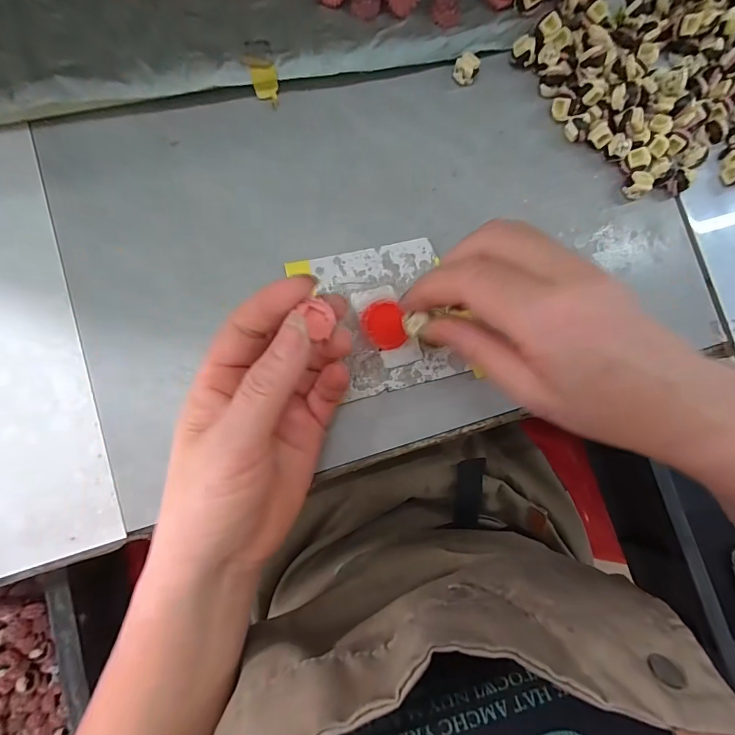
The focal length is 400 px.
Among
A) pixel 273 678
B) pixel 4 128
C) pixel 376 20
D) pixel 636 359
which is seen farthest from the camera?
pixel 376 20

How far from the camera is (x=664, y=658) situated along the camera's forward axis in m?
0.169

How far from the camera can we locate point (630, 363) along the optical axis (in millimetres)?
156

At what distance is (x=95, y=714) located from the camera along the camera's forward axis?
194 mm

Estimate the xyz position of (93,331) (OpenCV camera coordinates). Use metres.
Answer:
(-0.156, -0.021, 0.227)

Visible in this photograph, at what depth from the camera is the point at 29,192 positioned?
229 millimetres

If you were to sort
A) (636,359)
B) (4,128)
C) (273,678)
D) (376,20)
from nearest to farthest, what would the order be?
(636,359)
(273,678)
(4,128)
(376,20)

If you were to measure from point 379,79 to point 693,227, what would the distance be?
241 millimetres

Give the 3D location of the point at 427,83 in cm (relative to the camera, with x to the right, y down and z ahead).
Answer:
(4.0, -19.0, 26.6)

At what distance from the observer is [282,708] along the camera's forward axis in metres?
0.164

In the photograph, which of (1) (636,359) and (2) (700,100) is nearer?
(1) (636,359)

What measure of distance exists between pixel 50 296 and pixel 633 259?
36.8cm

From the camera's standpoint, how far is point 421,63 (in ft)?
0.862

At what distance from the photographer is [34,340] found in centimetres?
22.0

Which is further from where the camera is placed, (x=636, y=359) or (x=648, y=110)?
(x=648, y=110)

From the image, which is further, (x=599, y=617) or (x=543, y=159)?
(x=543, y=159)

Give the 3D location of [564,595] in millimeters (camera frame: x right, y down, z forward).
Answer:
(103, 119, 208)

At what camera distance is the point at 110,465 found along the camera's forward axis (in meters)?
0.220

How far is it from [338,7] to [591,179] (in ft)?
0.658

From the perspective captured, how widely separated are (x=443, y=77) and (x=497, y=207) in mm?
95

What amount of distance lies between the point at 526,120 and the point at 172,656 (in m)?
0.377

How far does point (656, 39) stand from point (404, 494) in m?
0.381

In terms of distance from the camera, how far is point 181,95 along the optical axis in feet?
0.780
